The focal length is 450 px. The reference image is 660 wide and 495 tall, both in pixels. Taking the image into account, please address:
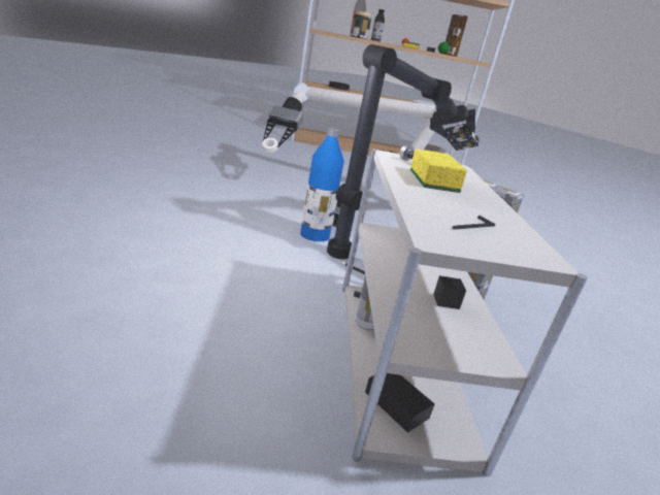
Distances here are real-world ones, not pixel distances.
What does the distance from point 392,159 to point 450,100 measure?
1.503 feet

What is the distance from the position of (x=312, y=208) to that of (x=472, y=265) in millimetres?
766

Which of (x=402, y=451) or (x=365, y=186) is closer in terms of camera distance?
(x=402, y=451)

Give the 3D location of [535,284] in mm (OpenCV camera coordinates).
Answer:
(587, 104, 1277)

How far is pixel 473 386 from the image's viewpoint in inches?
32.84

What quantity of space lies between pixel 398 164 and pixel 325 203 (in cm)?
41.2

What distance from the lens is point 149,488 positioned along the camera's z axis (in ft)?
1.823

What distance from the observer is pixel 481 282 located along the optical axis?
99.7 cm

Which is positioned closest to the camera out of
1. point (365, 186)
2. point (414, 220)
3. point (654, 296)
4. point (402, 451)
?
point (414, 220)

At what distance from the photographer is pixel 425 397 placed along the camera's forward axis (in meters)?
0.711

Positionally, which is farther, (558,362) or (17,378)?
(558,362)

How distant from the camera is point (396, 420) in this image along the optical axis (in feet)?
2.288

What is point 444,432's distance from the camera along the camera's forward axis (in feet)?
2.288

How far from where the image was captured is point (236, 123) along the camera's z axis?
2451 mm

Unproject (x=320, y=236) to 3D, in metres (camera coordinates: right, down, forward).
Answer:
(-0.028, -0.031, 1.270)

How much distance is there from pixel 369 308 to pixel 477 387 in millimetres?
246

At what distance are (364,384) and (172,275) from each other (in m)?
0.496

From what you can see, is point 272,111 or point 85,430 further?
point 272,111

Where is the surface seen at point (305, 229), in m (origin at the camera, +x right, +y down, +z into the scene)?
(-0.069, -0.051, 1.271)

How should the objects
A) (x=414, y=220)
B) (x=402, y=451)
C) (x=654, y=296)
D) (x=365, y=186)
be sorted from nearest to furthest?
(x=414, y=220) < (x=402, y=451) < (x=365, y=186) < (x=654, y=296)

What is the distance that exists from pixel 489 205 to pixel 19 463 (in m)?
0.733

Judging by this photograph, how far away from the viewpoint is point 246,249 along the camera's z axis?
3.819ft

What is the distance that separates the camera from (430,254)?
1.653 feet
